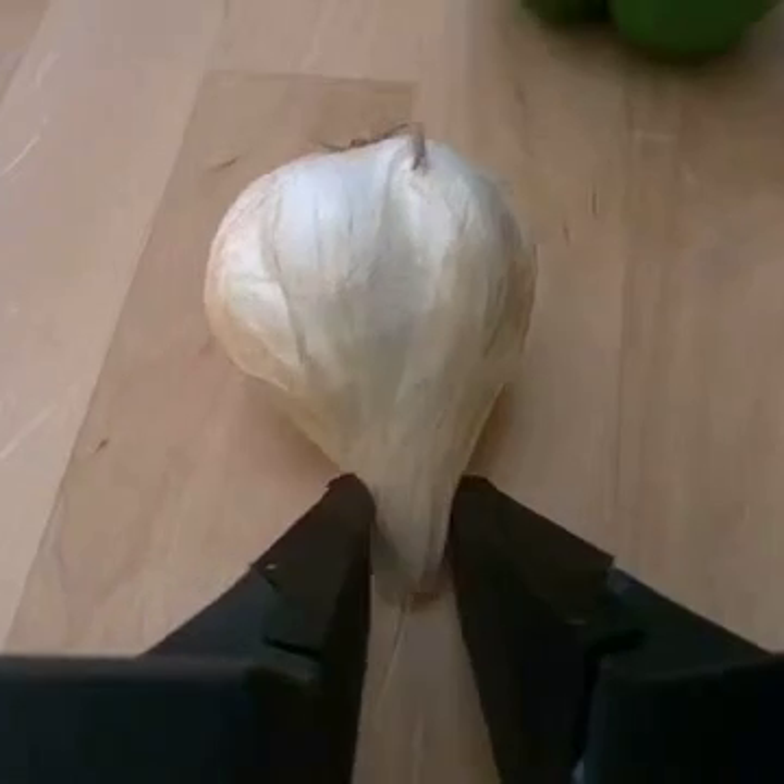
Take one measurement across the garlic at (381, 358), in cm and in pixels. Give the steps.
True span ≈ 4.2 cm
Edges: (292, 419), (532, 256)
Apparent span = √((532 - 292)² + (419 - 256)²) = 290 px
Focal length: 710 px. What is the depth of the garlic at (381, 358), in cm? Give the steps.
Depth = focal length · true span / apparent span = 710 · 4.2 / 290 = 10.3 cm
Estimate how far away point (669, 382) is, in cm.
11.5
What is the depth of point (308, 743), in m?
0.051
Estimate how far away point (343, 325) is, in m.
0.096
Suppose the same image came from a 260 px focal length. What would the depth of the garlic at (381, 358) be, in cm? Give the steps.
Depth = focal length · true span / apparent span = 260 · 4.2 / 290 = 3.8 cm
